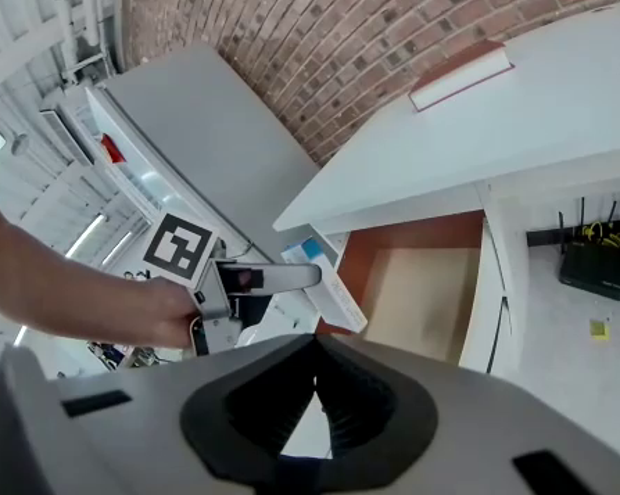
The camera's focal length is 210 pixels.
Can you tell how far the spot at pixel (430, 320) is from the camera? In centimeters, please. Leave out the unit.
32.9

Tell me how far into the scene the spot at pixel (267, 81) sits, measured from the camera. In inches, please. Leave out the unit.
30.7

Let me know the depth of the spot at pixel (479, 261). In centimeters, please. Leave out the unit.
29.8

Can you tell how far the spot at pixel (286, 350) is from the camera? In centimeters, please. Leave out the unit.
9.0

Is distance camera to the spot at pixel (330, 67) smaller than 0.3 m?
No

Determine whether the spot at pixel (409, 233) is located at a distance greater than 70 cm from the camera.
No

